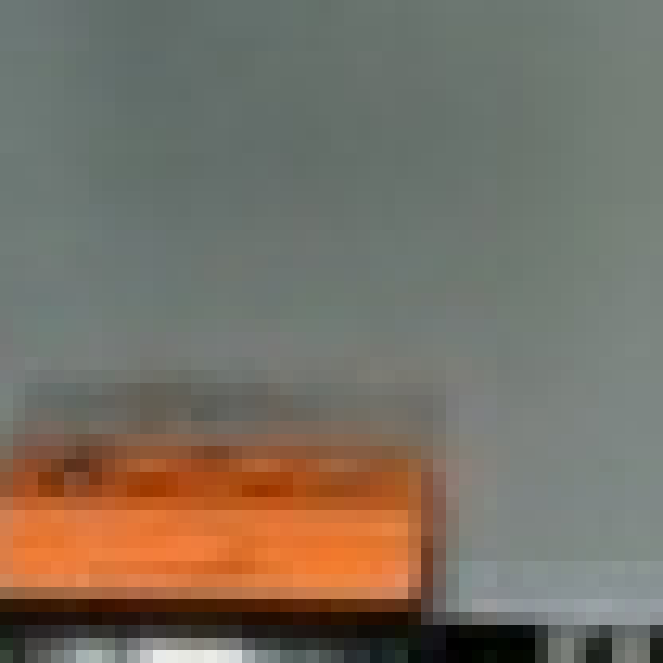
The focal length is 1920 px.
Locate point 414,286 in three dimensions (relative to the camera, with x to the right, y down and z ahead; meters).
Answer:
(0.011, -0.006, 0.253)

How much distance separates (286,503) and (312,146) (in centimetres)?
4.8

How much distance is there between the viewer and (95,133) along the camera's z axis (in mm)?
248

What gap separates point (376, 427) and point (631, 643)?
0.172m

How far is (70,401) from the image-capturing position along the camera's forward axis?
26.7 centimetres

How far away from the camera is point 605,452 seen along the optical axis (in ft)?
0.858

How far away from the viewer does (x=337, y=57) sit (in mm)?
240

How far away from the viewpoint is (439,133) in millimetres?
243

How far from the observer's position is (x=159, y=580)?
0.262 m

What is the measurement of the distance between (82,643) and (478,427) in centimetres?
6.1

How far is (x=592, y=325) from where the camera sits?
253 millimetres

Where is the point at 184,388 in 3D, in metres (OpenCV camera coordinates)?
(-0.020, 0.008, 0.265)

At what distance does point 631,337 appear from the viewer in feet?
0.830

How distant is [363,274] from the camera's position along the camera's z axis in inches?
9.97

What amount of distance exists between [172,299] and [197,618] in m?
0.043

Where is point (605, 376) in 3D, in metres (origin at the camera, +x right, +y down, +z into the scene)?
(0.037, 0.006, 0.256)
